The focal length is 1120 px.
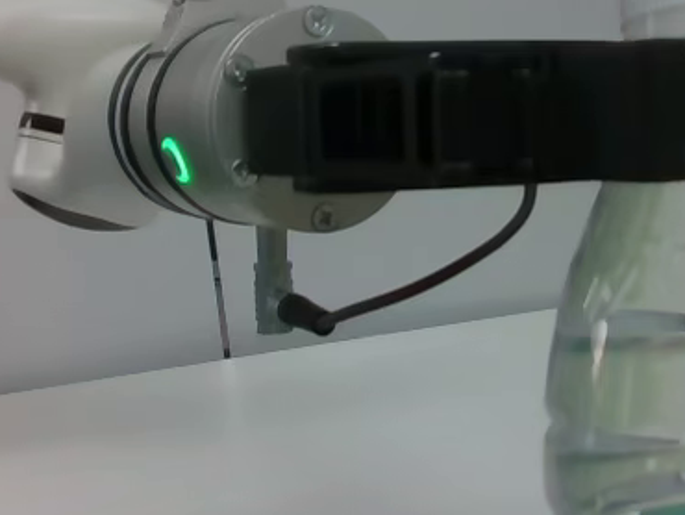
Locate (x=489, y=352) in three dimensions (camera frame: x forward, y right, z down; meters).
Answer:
(0.741, 0.097, 0.064)

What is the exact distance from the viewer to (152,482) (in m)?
0.624

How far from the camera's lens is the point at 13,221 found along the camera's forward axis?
2.364 ft

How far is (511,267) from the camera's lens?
2.591ft

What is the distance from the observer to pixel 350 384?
2.342 feet

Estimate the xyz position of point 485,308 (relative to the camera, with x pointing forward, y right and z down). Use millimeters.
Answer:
(798, 102, 37)

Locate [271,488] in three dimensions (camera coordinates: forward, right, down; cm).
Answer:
(60.6, -3.7, 12.2)

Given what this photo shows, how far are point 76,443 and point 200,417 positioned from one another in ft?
0.231

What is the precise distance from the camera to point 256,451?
2.116 feet

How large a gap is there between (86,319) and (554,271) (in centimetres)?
32.1

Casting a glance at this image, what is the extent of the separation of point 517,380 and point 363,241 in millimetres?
146

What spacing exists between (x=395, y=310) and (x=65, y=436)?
233 mm

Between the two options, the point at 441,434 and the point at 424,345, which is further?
the point at 424,345

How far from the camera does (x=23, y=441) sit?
0.683m

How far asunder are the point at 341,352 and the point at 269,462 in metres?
0.143

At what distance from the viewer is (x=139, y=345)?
0.764 metres

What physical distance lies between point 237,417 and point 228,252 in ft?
0.397

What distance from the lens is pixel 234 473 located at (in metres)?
0.625

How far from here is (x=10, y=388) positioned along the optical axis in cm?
75.5
